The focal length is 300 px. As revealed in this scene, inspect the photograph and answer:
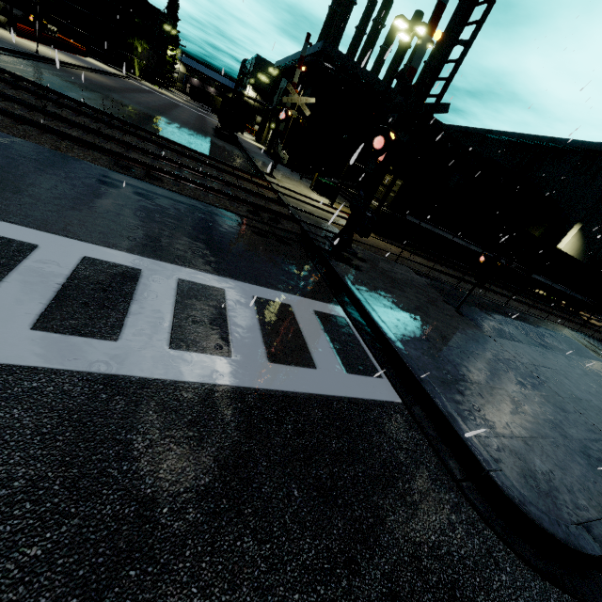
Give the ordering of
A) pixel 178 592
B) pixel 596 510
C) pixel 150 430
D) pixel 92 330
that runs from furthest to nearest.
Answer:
pixel 596 510 → pixel 92 330 → pixel 150 430 → pixel 178 592

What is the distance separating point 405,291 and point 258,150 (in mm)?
30334

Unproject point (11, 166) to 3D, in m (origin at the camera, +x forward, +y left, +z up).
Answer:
(6.23, 5.99, 2.77)

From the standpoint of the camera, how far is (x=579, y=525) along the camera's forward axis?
393 cm

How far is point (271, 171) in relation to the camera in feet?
63.8

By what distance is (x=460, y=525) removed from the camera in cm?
349

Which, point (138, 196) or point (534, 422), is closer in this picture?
point (534, 422)

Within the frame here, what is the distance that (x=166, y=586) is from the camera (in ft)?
6.77

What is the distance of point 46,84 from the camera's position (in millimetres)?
15312

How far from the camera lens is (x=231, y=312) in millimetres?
5160

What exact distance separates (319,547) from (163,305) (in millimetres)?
3626

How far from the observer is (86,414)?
9.12ft

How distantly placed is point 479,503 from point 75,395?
4.79 metres

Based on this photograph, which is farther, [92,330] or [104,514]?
[92,330]

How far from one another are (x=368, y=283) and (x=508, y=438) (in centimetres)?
508

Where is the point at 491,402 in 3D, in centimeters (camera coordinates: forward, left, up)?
(586, -371, -197)

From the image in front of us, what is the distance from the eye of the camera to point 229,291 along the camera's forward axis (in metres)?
5.73

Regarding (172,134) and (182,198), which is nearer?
(182,198)

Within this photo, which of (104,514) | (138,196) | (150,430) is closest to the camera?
(104,514)

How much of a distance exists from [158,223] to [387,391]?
6.09 meters

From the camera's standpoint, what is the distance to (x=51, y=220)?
520cm

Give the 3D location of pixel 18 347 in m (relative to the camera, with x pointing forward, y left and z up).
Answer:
(3.04, 2.86, -0.47)

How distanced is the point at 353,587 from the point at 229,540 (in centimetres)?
112
